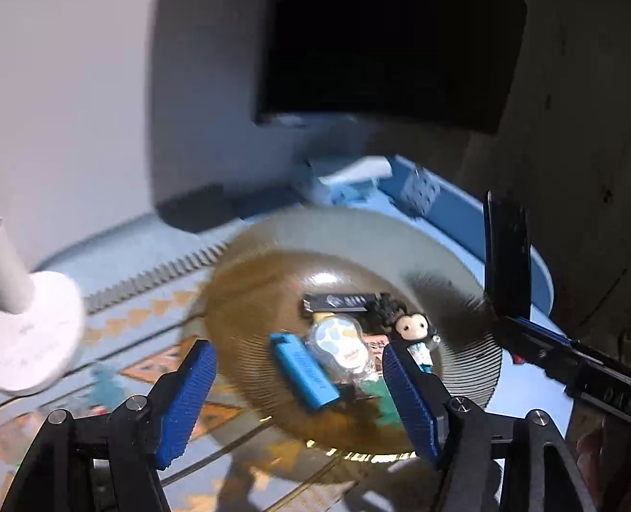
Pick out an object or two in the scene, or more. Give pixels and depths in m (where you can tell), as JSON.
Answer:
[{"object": "blue box", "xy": [305, 375], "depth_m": 0.227}, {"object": "amber ribbed glass plate", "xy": [467, 298]}, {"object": "clear correction tape", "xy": [338, 346]}, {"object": "small doll", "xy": [415, 336], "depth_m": 0.259}]

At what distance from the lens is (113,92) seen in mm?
223

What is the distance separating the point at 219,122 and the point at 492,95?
2.451ft

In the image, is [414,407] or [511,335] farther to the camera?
[511,335]

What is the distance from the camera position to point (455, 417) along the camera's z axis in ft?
0.222

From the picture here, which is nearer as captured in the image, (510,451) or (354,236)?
(510,451)

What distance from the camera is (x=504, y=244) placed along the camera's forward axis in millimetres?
281

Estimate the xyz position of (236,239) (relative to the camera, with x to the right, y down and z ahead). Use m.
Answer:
(-0.072, -0.016, 0.261)

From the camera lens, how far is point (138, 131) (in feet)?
0.898

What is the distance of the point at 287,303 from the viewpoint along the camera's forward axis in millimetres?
305

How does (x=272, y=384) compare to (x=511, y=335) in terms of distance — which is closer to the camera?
(x=511, y=335)

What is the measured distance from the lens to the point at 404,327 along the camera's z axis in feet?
0.884

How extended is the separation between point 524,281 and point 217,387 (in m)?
0.344

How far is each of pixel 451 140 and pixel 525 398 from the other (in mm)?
866

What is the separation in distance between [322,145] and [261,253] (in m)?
0.294

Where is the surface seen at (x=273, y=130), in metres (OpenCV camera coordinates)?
(-0.061, -0.189, 0.411)

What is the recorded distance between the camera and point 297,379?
0.745 ft

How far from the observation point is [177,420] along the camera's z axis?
0.232 feet
